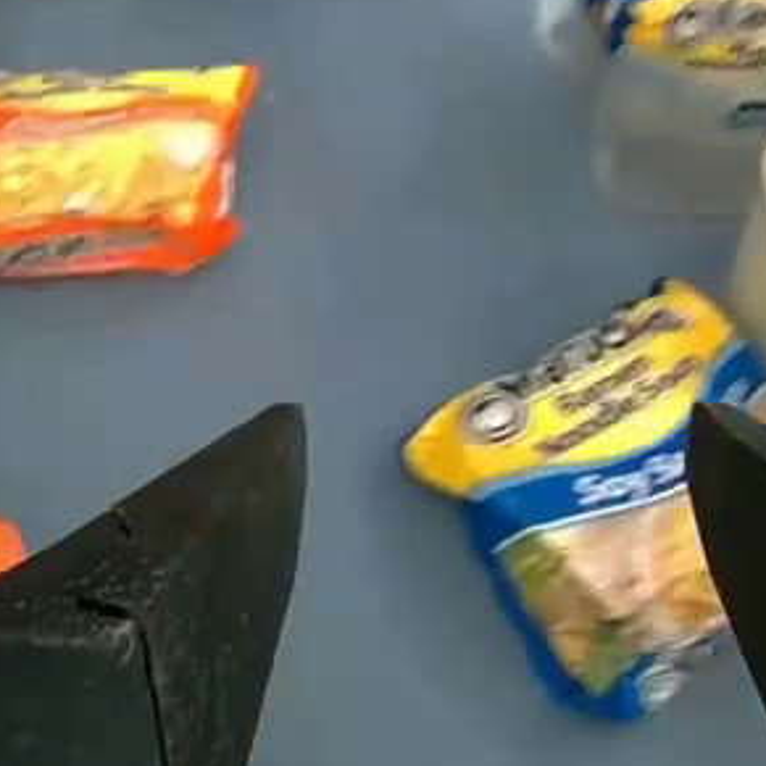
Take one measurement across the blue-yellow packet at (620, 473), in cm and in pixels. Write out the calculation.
Physical size ≈ 9.8 cm
Endpoints: (546, 354), (719, 631)
Apparent size = √((719 - 546)² + (631 - 354)²) = 327 px
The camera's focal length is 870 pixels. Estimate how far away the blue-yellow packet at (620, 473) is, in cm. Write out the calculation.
Depth = focal length × physical size / apparent size = 870 × 9.8 / 327 = 26.1 cm
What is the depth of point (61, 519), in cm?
26.3
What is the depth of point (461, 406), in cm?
27.8
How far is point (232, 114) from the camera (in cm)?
36.1
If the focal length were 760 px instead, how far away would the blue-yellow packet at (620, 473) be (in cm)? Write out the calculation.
Depth = focal length × physical size / apparent size = 760 × 9.8 / 327 = 22.8 cm
